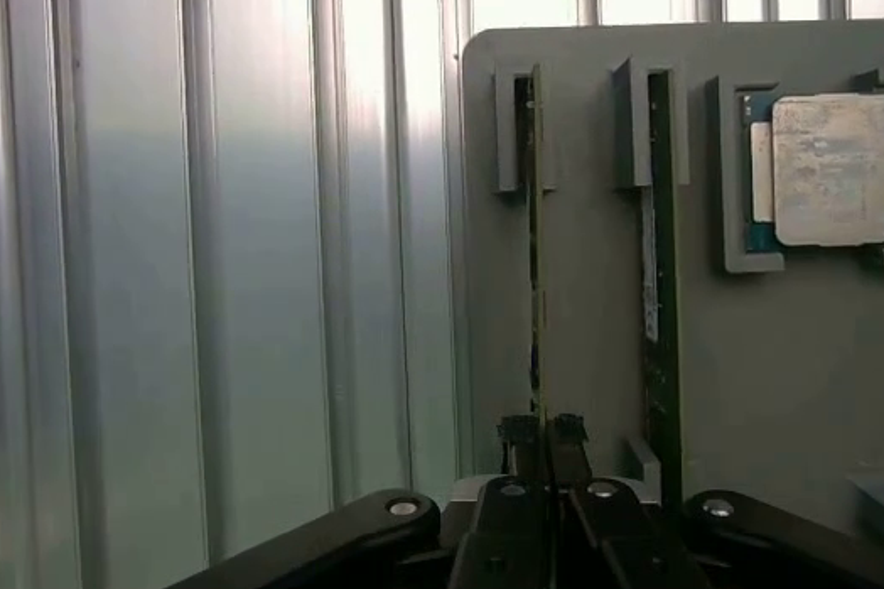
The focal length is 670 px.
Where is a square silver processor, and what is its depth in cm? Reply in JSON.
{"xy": [835, 142], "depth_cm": 18.6}
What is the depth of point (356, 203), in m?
0.206
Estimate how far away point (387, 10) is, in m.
0.206
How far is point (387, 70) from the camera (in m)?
0.206
